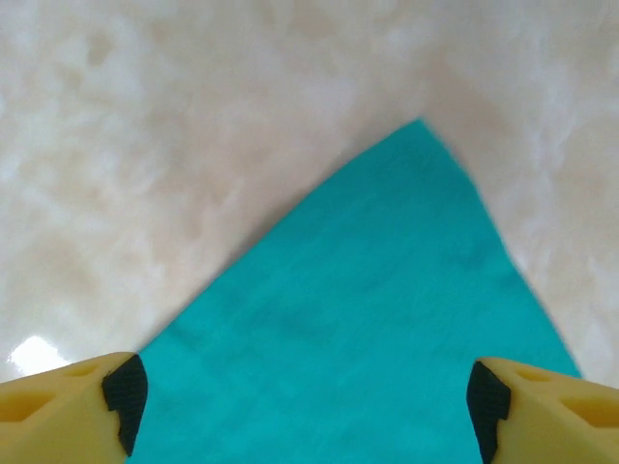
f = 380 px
The left/right displacement of the teal shirt at (367, 320) relative to the tool tip is 26 millimeters right.
The approach depth from the fingertips to the teal shirt at (367, 320) is about 63 millimeters.
